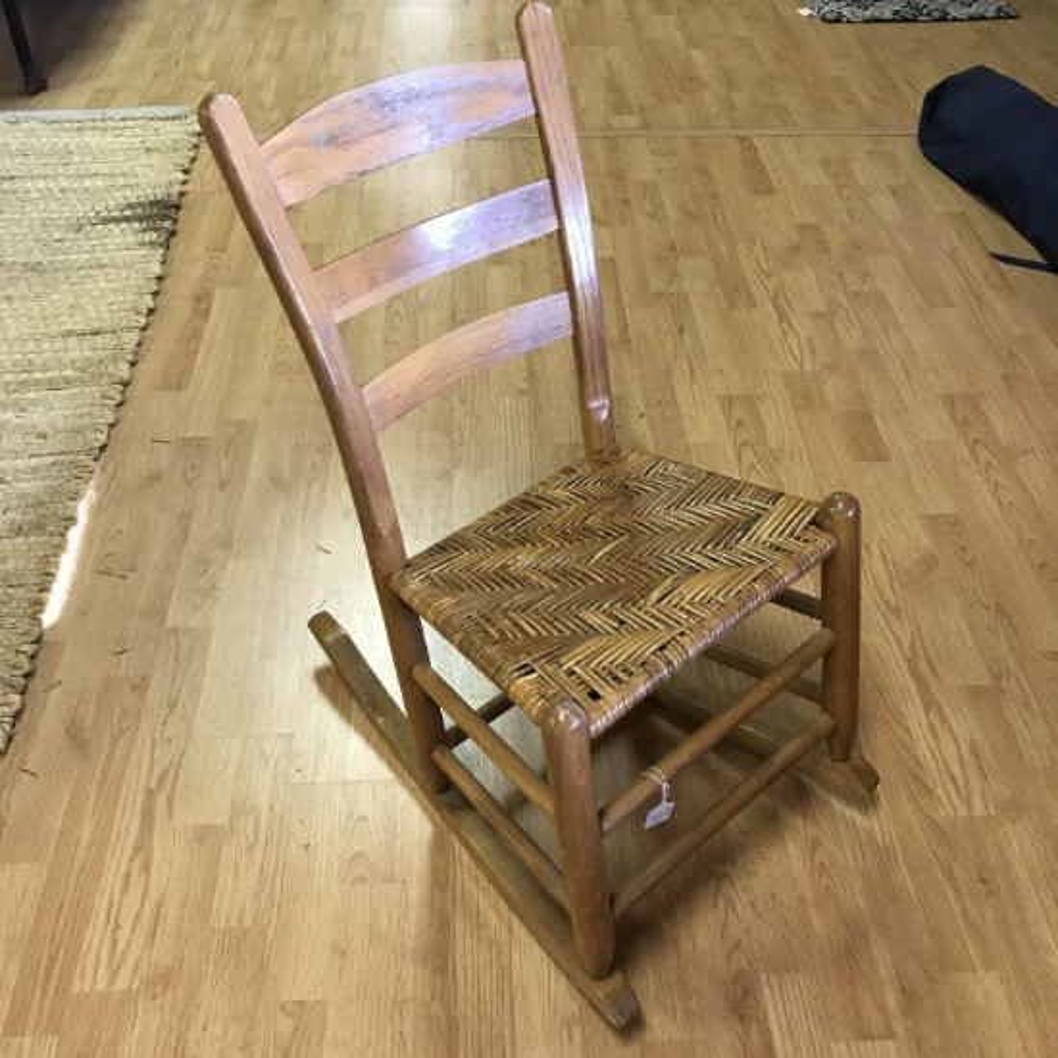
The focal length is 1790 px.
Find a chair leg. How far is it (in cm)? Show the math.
Pixel: (579, 837)
Opposite edges: (562, 708), (599, 978)
Apparent size = √((599 - 562)² + (978 - 708)²) = 273 px
Actual size ≈ 26.6 cm
Distance from the camera = focal length × actual size / apparent size = 1790 × 26.6 / 273 = 174.4 cm
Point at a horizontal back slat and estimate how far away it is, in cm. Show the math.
Pixel: (393, 124)
Opposite edges: (268, 168), (526, 77)
Apparent size = √((526 - 268)² + (168 - 77)²) = 274 px
Actual size ≈ 28.7 cm
Distance from the camera = focal length × actual size / apparent size = 1790 × 28.7 / 274 = 187.5 cm
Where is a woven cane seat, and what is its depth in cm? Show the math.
Pixel: (610, 579)
Opposite edges: (429, 622), (814, 526)
Apparent size = √((814 - 429)² + (622 - 526)²) = 397 px
Actual size ≈ 41.8 cm
Distance from the camera = focal length × actual size / apparent size = 1790 × 41.8 / 397 = 188.5 cm
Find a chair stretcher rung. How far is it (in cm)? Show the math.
Pixel: (718, 728)
Opposite edges: (603, 824), (833, 633)
Apparent size = √((833 - 603)² + (824 - 633)²) = 299 px
Actual size ≈ 31.1 cm
Distance from the camera = focal length × actual size / apparent size = 1790 × 31.1 / 299 = 186.2 cm
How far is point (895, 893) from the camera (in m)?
2.018
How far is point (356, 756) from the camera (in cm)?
220.8
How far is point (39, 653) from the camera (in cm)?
235.6
